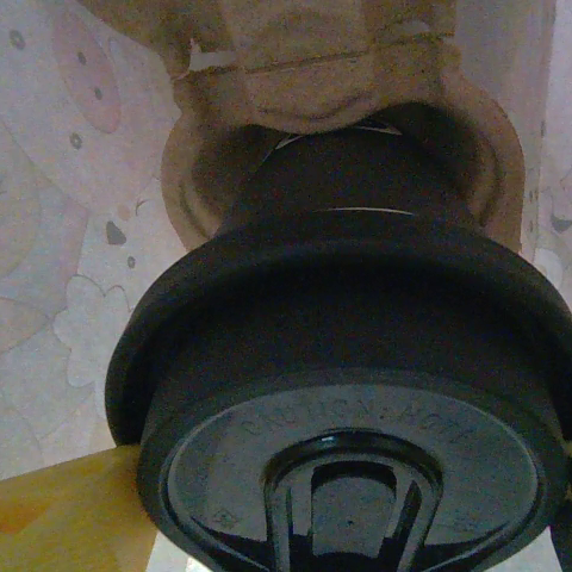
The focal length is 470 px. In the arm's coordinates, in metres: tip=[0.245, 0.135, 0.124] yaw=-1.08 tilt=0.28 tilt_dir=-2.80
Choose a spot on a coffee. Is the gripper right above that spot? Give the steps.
Coffee: pixel (350, 359)
Spot straight below the gripper: (352, 464)
Error right in the picture ≈ 0.001 m
Error up in the picture ≈ 0.042 m
Picture right, in the arm's axes = (cos(yaw), sin(yaw)) = (cos(-1.08), sin(-1.08)) = (0.471, -0.882)
Picture up, in the arm's axes = (-sin(yaw), cos(yaw)) = (0.882, 0.471)
Move = error right × picture right + error up × picture up = 0.001 × (0.471, -0.882) + 0.042 × (0.882, 0.471) = (0.038, 0.019) m
Goal = tip + move = (0.245, 0.135) + (0.038, 0.019) = (0.283, 0.154) m
Distance to move = √(0.038² + 0.019²) = 0.042 m
Lined up (within 0.02 m)? 0.042 ≥ 0.02, so no
